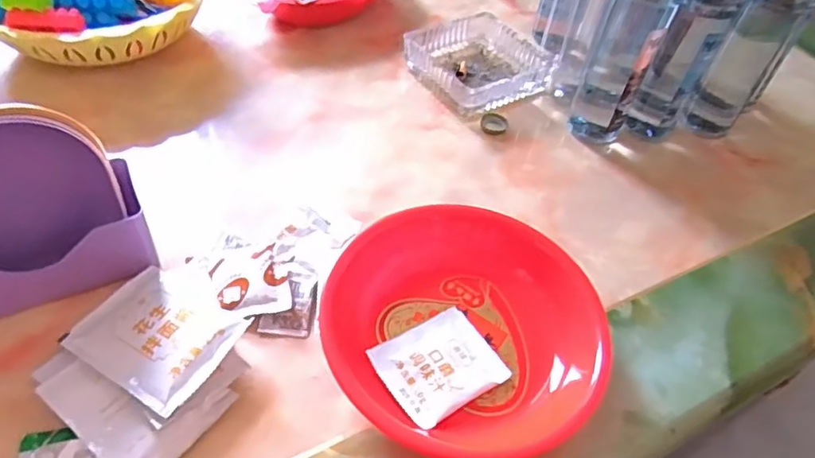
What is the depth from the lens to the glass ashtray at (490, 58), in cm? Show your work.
Edges: (418, 81), (542, 47)
Actual span across the line of sight: about 14.0 cm
Span in the image = sqrt((542 - 418)^2 + (81 - 47)^2) = 129 px
Focal length: about 580 px
Depth = focal length * actual span / span in the image = 580 * 14.0 / 129 = 62.9 cm
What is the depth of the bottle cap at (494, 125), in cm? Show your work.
Edges: (479, 124), (508, 124)
Actual span across the line of sight: about 2.9 cm
Span in the image = 508 - 479 = 29 px
Depth = focal length * actual span / span in the image = 580 * 2.9 / 29 = 58.0 cm
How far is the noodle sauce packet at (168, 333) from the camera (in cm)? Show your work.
Edges: (103, 301), (209, 378)
Actual span across the line of sight: about 8.8 cm
Span in the image = sqrt((209 - 103)^2 + (378 - 301)^2) = 131 px
Depth = focal length * actual span / span in the image = 580 * 8.8 / 131 = 39.0 cm
